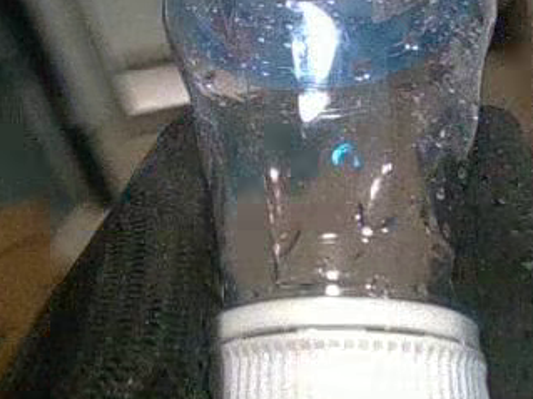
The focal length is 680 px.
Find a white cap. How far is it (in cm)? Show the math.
Position in the image: (358, 393)
Edge pixels: (221, 393), (487, 393)
Size in pixels = 487 - 221 = 266 px
True size ≈ 2.5 cm
Distance = focal length × true size / size in pixels = 680 × 2.5 / 266 = 6.4 cm
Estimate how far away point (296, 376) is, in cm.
6.1
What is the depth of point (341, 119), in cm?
7.2
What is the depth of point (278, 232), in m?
0.07
